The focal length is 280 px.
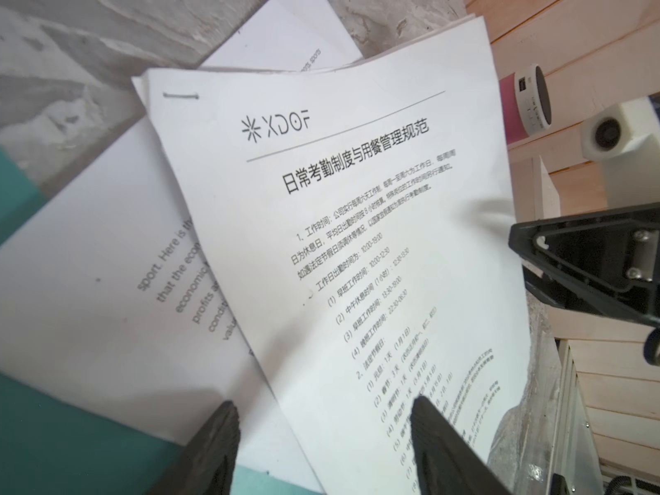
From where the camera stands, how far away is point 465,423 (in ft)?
0.681

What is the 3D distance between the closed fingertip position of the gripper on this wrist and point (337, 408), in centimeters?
4.3

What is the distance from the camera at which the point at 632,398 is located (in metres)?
0.474

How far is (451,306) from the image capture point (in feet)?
0.685

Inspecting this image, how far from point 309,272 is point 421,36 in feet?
0.754

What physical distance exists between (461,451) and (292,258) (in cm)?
8.6

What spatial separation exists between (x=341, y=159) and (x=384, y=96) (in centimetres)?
6.5

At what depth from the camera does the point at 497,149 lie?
0.822 feet

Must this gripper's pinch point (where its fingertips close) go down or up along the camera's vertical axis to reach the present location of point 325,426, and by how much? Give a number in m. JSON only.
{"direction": "down", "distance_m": 0.023}

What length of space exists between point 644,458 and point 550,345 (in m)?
0.328

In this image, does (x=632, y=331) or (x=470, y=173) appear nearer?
(x=470, y=173)

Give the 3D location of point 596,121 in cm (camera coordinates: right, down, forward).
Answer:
(19.6, -8.7, 21.1)

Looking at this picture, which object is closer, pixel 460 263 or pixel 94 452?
pixel 94 452

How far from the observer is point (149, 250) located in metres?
0.089

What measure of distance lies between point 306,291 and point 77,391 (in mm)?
81

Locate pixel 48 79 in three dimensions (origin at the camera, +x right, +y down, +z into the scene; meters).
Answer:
(-0.081, -0.045, 0.079)

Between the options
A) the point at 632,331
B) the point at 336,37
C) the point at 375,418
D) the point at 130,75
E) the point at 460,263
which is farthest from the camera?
the point at 632,331

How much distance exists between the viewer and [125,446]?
7.7cm

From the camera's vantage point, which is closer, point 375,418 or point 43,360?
point 43,360

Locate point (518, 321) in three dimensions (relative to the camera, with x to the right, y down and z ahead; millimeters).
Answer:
(177, 66, 263)

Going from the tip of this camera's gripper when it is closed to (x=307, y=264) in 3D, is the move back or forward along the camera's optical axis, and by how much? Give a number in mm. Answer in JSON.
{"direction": "forward", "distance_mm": 36}

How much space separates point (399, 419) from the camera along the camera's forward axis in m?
0.159

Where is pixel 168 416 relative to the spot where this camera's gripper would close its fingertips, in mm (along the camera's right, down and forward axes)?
(-48, -3, -7)

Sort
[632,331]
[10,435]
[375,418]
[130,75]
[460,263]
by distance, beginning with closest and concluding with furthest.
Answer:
[10,435] < [130,75] < [375,418] < [460,263] < [632,331]

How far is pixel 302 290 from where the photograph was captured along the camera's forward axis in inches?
4.95

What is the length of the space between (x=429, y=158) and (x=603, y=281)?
0.129m

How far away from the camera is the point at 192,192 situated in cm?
9.9
